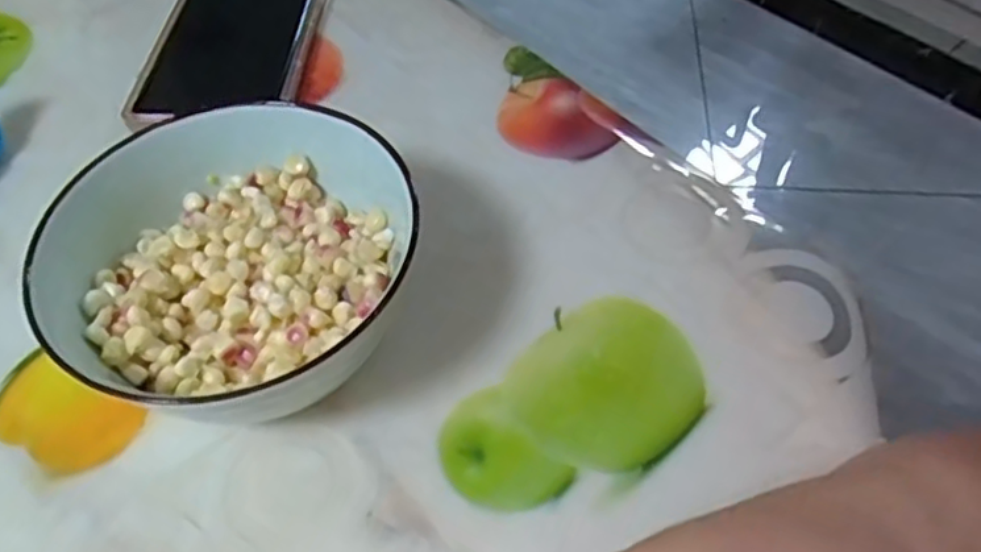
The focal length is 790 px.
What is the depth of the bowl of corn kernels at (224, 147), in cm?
28.5
